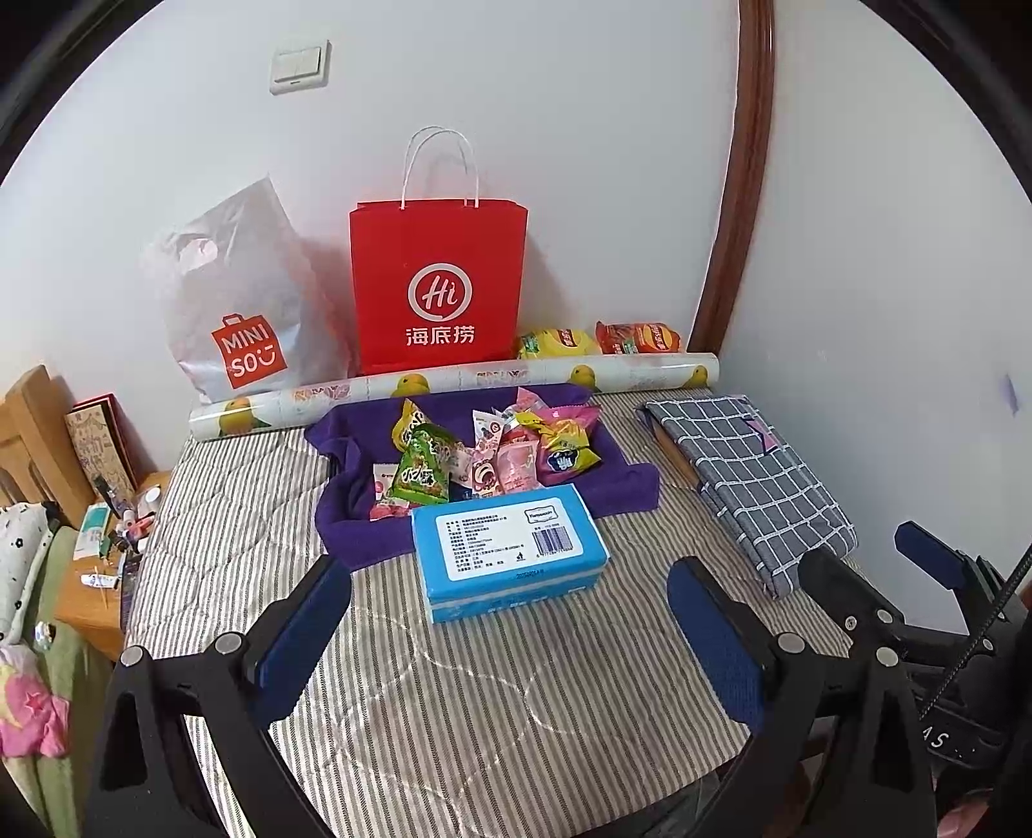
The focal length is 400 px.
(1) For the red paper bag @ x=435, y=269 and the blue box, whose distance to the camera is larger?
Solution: red paper bag
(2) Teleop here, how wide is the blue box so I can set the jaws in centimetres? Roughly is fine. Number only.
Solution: 10
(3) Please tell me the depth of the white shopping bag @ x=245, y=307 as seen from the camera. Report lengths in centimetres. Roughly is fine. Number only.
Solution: 38
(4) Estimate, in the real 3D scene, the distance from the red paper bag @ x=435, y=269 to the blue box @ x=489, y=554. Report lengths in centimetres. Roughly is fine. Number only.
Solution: 36
